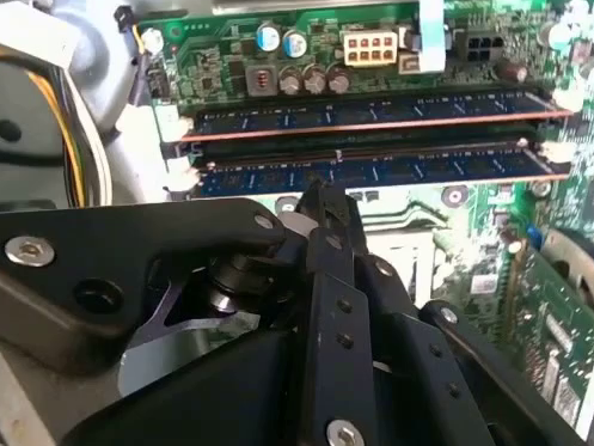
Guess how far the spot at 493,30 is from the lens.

It's 17.5 cm away.

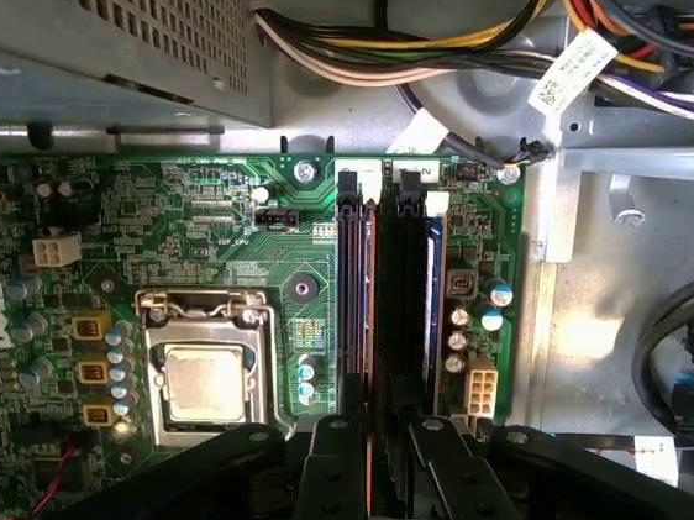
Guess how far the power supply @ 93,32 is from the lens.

It's 5.6 cm away.

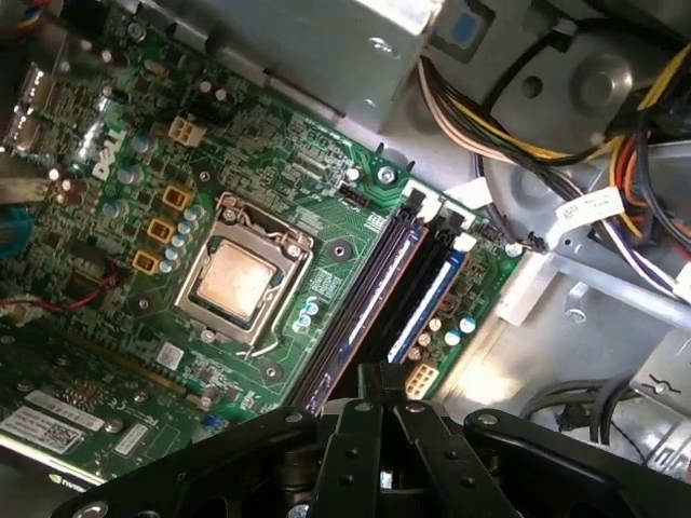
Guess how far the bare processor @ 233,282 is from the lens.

It's 21.3 cm away.

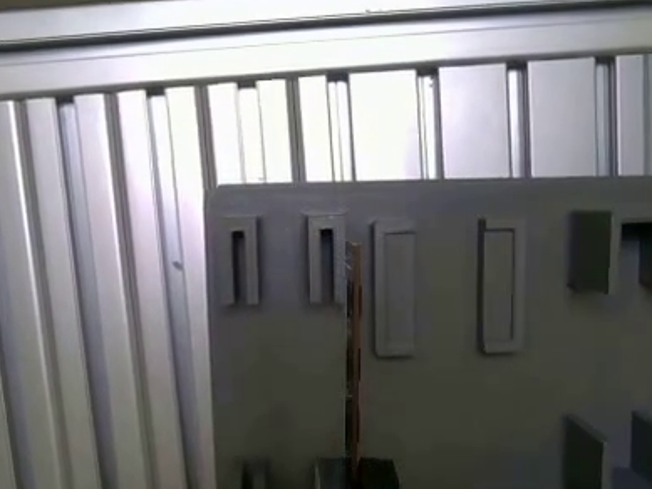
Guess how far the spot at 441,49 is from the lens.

It's 29.6 cm away.

